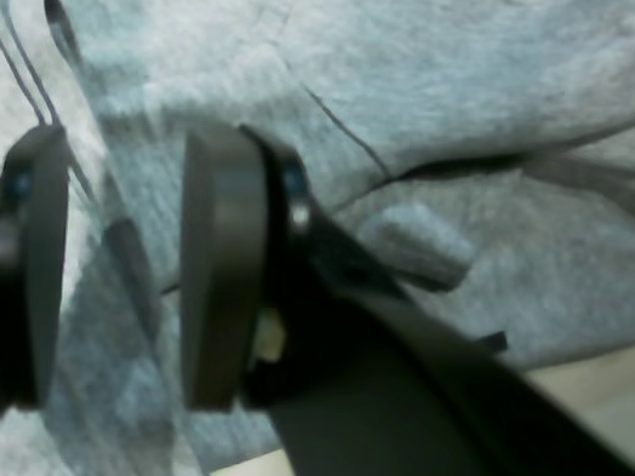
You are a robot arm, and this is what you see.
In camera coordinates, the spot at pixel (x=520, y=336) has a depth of 8.5 inches.
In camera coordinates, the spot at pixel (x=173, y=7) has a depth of 7.0 inches.
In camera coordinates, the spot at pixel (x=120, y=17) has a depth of 6.7 inches.
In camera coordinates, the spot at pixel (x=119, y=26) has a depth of 6.7 inches.
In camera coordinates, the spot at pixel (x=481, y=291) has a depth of 8.4 inches.
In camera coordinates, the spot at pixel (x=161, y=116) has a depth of 6.5 inches.
